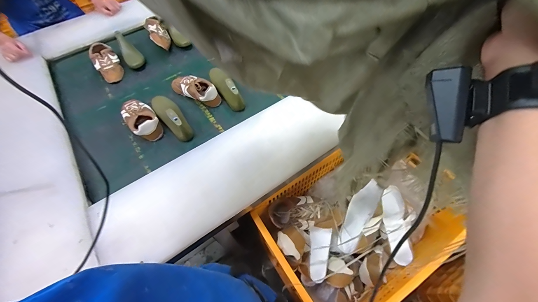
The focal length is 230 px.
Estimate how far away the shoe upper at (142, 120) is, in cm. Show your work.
Opposite edges: (127, 100), (156, 141)
Actual size ≈ 16.6 cm
Size in pixels = sqrt((156 - 127)^2 + (141 - 100)^2) = 50 px
Depth = focal length * actual size / size in pixels = 230 * 16.6 / 50 = 76.4 cm
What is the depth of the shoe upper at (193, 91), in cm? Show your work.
Opposite edges: (172, 80), (221, 101)
Actual size ≈ 19.8 cm
Size in pixels = sqrt((221 - 172)^2 + (101 - 80)^2) = 53 px
Depth = focal length * actual size / size in pixels = 230 * 19.8 / 53 = 85.9 cm
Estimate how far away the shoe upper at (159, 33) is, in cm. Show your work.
Opposite edges: (146, 18), (169, 50)
Actual size ≈ 17.0 cm
Size in pixels = sqrt((169 - 146)^2 + (50 - 18)^2) = 39 px
Depth = focal length * actual size / size in pixels = 230 * 17.0 / 39 = 100.3 cm
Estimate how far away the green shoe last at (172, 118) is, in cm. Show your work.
Opposite edges: (154, 96), (192, 139)
Actual size ≈ 18.9 cm
Size in pixels = sqrt((192 - 154)^2 + (139 - 96)^2) = 57 px
Depth = focal length * actual size / size in pixels = 230 * 18.9 / 57 = 76.3 cm
